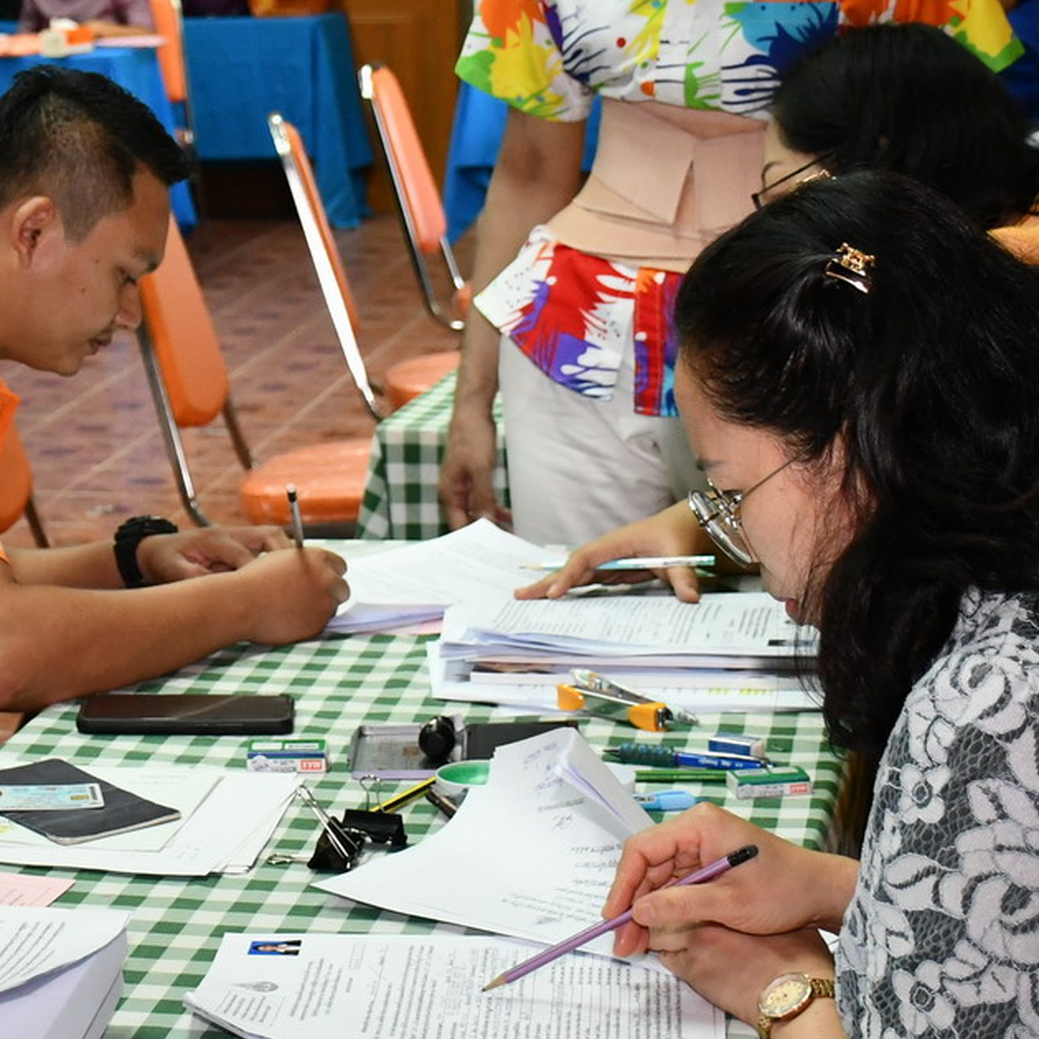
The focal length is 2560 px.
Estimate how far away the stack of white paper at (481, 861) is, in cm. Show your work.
Edge pixels: (356, 899), (577, 731)
Real size across the line of sight ≈ 17.5 cm
Size in pixels = √((577 − 356)² + (899 − 731)²) = 278 px
Depth = focal length × real size / size in pixels = 2560 × 17.5 / 278 = 161.2 cm
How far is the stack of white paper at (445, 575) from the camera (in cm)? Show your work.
Edge pixels: (327, 625), (563, 561)
Real size across the line of sight ≈ 22.3 cm
Size in pixels = √((563 − 327)² + (625 − 561)²) = 245 px
Depth = focal length × real size / size in pixels = 2560 × 22.3 / 245 = 233.0 cm
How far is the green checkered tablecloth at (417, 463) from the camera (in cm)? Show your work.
Edge pixels: (445, 376), (444, 533)
Real size across the line of sight ≈ 20.2 cm
Size in pixels = √((445 − 444)² + (533 − 376)²) = 157 px
Depth = focal length × real size / size in pixels = 2560 × 20.2 / 157 = 329.4 cm
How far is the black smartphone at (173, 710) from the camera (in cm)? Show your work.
Edge pixels: (79, 712), (294, 712)
Real size across the line of sight ≈ 16.2 cm
Size in pixels = 294 − 79 = 215 px
Depth = focal length × real size / size in pixels = 2560 × 16.2 / 215 = 192.9 cm
